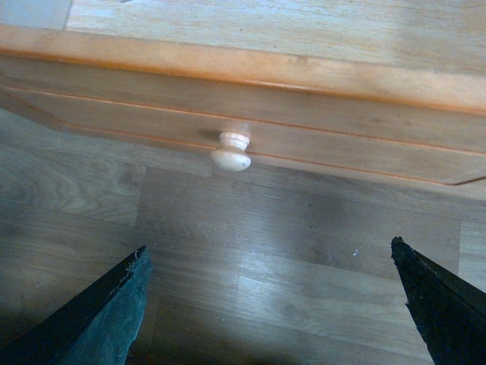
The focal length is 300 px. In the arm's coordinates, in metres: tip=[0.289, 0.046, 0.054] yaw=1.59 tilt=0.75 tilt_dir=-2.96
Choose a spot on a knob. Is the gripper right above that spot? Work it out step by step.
Knob: at (231, 149)
Spot straight below the gripper: (281, 253)
Gap right in the image ≈ -0.024 m
Gap up in the image ≈ 0.058 m
Image right, in the arm's axes = (cos(yaw), sin(yaw)) = (cos(1.59), sin(1.59)) = (-0.019, 1.000)
Image up, in the arm's axes = (-sin(yaw), cos(yaw)) = (-1.000, -0.019)
Move = gap right · image right + gap up · image up = -0.024 · (-0.019, 1.000) + 0.058 · (-1.000, -0.019) = (-0.058, -0.025) m
New position = tip + move = (0.289, 0.046) + (-0.058, -0.025) = (0.231, 0.021) m
Length of the move = √((-0.058)² + (-0.025)²) = 0.063 m
Lined up (within 0.02 m)? 0.063 ≥ 0.02, so no
